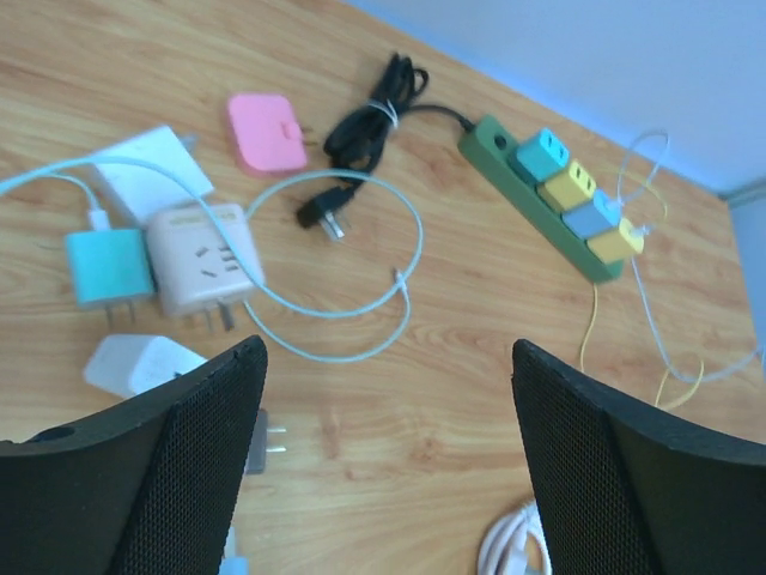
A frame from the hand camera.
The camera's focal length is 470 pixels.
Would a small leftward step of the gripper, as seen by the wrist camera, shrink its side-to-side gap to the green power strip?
No

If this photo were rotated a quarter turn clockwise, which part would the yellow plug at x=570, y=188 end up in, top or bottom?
Bottom

